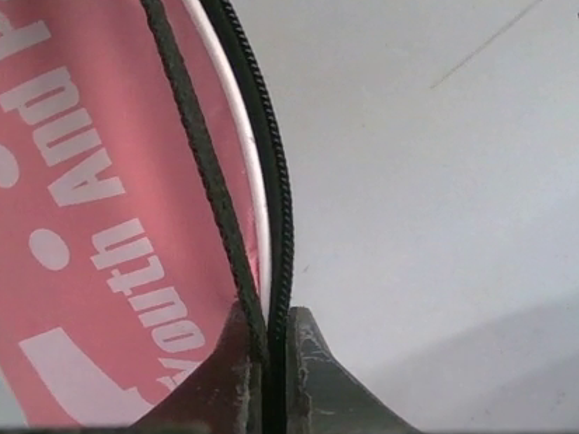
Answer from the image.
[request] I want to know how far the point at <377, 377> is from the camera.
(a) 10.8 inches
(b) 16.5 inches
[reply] a
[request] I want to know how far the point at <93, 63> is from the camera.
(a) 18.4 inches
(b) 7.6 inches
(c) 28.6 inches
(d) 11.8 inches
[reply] b
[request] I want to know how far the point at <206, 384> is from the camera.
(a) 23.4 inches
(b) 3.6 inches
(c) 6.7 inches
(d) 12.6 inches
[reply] b
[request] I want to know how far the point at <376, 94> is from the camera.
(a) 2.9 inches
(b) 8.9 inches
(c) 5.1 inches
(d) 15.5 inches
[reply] b
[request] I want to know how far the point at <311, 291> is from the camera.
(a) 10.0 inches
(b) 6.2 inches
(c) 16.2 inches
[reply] a
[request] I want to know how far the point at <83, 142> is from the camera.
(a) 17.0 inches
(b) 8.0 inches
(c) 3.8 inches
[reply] b
